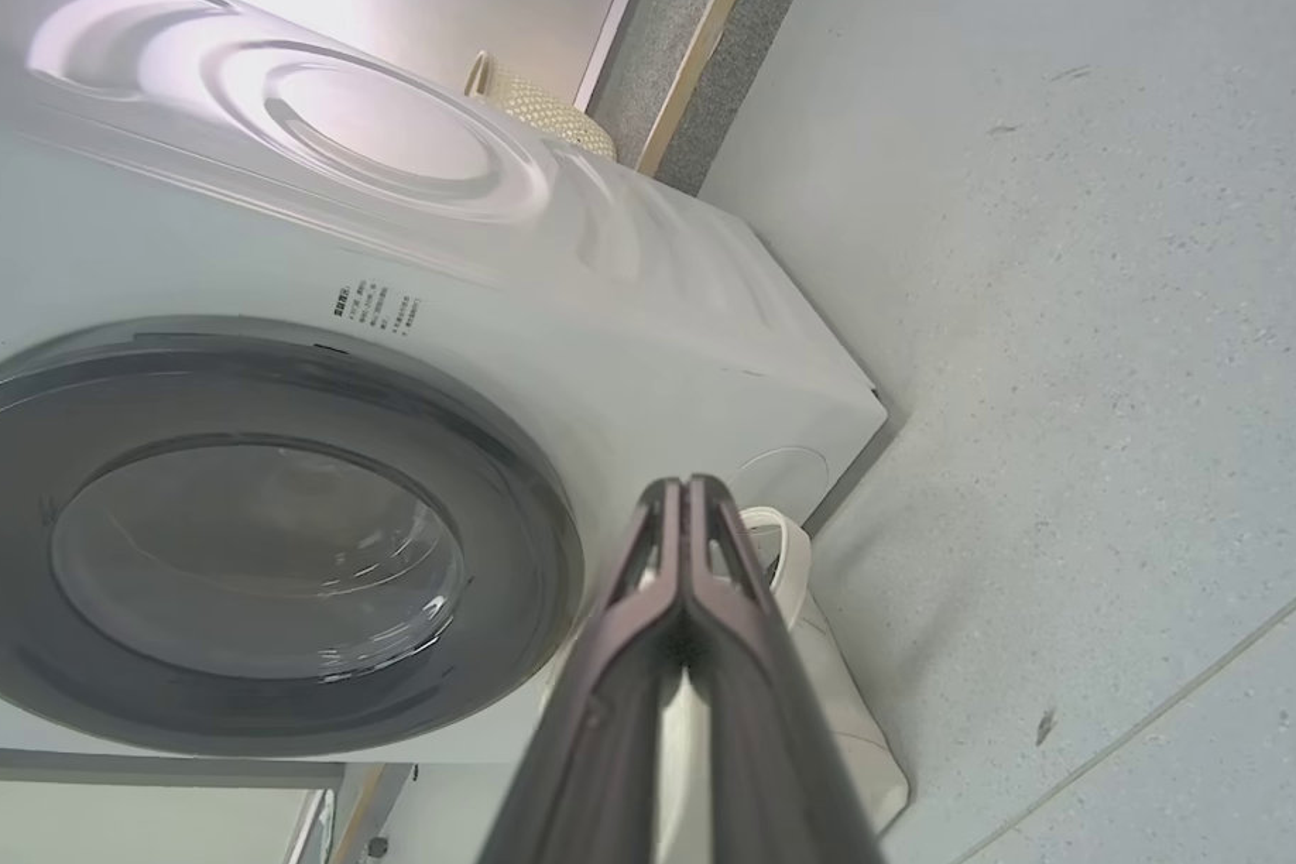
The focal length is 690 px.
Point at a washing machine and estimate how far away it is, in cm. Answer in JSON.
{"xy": [267, 348], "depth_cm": 41.5}
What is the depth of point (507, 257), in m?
0.49
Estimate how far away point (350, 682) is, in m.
0.66
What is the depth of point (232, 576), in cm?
61.4
